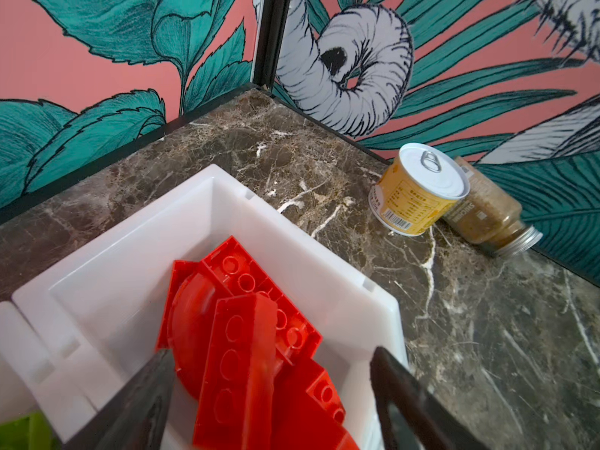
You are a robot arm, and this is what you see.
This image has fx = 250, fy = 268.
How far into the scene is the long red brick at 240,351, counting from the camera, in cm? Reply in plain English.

It's about 12.4 centimetres away.

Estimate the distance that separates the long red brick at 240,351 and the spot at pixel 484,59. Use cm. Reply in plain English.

roughly 40.9 centimetres

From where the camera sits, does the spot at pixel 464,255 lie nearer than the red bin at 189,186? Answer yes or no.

No.

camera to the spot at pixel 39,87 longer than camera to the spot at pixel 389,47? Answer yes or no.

No.

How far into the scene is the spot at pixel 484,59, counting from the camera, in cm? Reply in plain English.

Estimated at 33.1 centimetres.

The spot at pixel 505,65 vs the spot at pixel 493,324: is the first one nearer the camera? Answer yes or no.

No.

